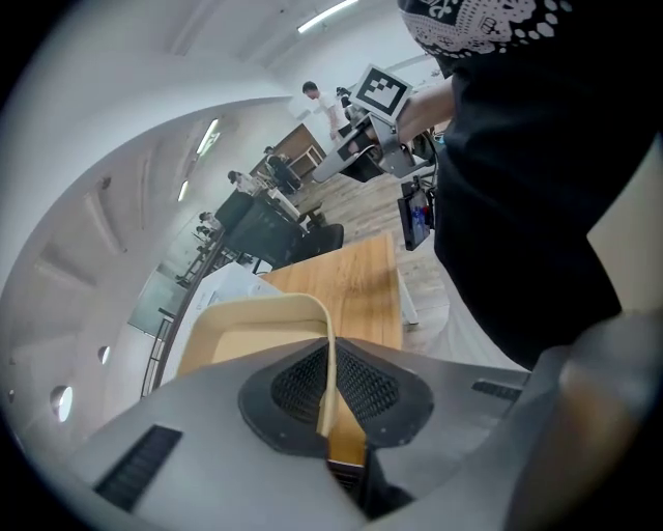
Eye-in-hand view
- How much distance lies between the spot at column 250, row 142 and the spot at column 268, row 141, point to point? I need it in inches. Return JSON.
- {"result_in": 23.6}
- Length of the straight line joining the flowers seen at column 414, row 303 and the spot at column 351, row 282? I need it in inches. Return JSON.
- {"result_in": null}
